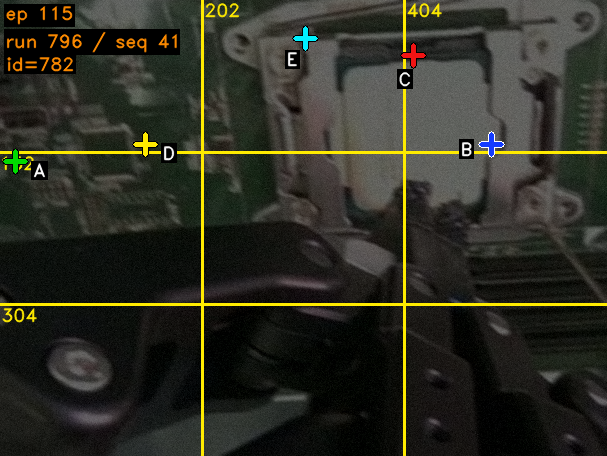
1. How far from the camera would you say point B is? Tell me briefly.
The depth is 19.9cm.
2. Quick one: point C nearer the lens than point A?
yes
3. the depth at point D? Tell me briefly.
I'd say 21.7cm.
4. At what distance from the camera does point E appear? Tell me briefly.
19.4cm, roughly.
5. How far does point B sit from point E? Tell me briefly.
About 6.0cm, straight-line.
